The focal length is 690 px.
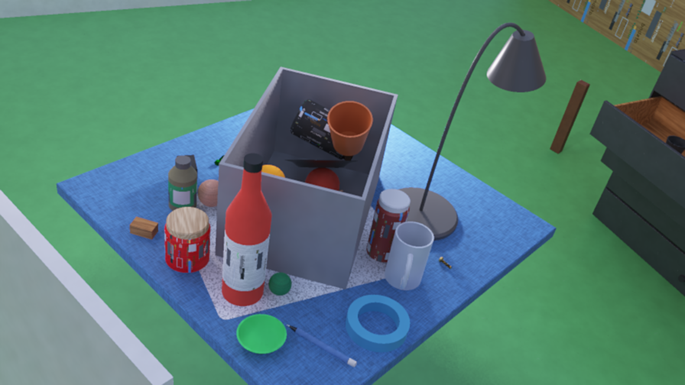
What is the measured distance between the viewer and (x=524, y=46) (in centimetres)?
128.9

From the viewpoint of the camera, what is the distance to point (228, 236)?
1153 millimetres

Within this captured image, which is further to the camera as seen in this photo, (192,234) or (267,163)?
(267,163)

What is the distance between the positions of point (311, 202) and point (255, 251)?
0.426 ft

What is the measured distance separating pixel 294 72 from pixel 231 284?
1.670ft

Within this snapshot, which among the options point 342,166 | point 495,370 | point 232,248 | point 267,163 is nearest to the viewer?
point 232,248

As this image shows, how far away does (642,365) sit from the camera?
2.20m

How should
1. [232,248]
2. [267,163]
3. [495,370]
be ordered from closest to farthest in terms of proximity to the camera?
[232,248] → [267,163] → [495,370]

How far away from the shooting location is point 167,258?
127.4cm

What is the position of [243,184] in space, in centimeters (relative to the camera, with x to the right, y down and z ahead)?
(-15.8, -1.3, 110.2)

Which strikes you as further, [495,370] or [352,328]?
[495,370]

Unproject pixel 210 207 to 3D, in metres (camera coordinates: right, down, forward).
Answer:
(-0.274, 0.031, 1.434)

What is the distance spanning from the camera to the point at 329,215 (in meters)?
1.21

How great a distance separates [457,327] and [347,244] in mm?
1092

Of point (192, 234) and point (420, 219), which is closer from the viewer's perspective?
point (192, 234)

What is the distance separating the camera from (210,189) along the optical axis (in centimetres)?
139.9

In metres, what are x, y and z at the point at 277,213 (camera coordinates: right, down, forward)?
(-0.115, 0.037, 1.231)

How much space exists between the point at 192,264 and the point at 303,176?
38.9 centimetres

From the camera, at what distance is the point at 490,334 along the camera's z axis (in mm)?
2212

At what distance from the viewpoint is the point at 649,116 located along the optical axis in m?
2.51

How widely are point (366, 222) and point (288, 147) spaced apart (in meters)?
0.28

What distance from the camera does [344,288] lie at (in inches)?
51.44

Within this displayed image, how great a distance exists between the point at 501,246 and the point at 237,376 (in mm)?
890
